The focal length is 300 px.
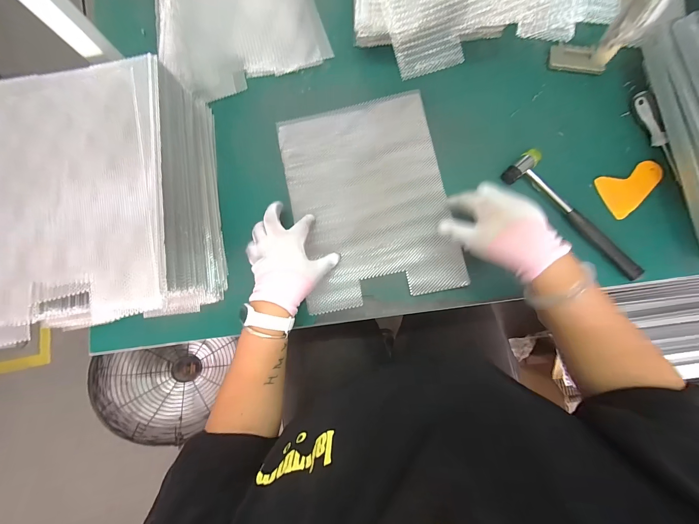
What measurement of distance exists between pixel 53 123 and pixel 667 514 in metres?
0.707

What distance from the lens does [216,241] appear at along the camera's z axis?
0.484 m

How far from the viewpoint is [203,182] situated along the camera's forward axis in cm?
48.8

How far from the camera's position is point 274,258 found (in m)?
0.415

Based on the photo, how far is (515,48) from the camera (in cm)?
50.2

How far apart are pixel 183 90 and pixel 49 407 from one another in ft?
5.366

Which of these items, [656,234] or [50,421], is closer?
[656,234]

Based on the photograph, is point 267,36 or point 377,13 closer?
point 377,13

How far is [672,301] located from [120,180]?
112.5 cm

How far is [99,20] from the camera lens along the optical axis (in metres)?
0.551

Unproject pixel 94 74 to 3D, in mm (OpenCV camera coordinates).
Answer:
(-348, -256, 404)

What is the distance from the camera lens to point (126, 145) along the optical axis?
0.390 m

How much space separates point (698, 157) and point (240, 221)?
2.145 feet

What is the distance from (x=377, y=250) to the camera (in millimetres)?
478

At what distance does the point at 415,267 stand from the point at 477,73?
0.355 m

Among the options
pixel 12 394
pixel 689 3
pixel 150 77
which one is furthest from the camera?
pixel 12 394

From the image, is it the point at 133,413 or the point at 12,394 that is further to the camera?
the point at 12,394

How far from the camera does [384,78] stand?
0.527 m

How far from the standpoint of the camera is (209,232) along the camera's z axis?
0.473 m

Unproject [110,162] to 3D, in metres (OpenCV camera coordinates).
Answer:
(-0.314, -0.131, 0.390)

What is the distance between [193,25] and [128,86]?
0.250 metres

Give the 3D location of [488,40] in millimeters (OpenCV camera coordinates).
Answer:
(241, -383, 514)

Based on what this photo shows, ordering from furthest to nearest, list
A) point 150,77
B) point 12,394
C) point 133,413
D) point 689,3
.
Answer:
point 12,394, point 133,413, point 689,3, point 150,77
